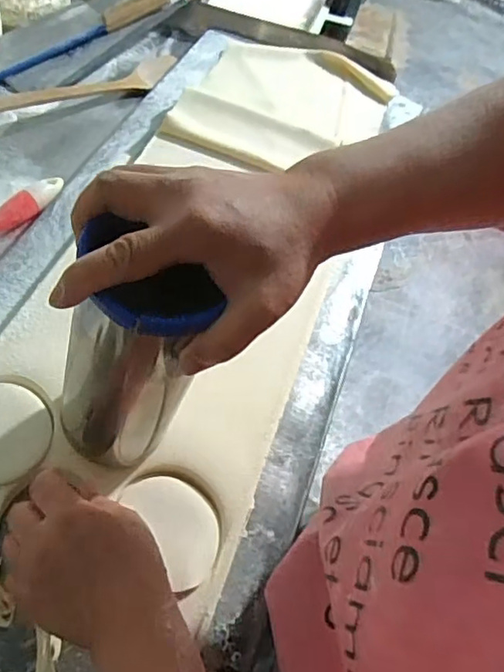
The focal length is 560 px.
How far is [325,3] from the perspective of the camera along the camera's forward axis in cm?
182.1

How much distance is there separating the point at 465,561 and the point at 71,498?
8.82 inches

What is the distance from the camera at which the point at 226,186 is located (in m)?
0.286

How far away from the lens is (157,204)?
276mm

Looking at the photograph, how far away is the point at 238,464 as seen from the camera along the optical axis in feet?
1.537

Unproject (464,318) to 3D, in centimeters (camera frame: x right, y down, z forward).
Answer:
(54.3, -5.3, 163.2)

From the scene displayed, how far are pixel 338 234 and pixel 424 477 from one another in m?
0.128

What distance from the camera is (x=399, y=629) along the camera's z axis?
225 millimetres

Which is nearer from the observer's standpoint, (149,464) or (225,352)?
(225,352)

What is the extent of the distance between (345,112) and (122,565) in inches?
28.01

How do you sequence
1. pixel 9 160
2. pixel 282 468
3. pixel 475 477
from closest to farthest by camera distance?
pixel 475 477 < pixel 282 468 < pixel 9 160

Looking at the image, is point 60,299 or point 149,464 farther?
point 149,464

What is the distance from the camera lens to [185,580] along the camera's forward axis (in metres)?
0.403

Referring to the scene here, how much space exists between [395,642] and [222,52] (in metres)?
0.821

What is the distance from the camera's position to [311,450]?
1.705 ft

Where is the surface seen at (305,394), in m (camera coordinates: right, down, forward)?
(0.044, 0.054, 0.546)

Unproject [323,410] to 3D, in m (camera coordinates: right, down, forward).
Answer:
(0.060, 0.069, 0.546)

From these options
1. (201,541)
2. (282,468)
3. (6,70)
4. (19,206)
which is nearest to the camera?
(201,541)

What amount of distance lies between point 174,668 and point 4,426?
0.743 feet

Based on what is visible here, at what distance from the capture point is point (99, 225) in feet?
0.954

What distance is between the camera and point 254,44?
2.767ft

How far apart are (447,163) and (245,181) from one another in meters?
0.104

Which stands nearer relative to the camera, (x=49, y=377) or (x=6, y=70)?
(x=49, y=377)
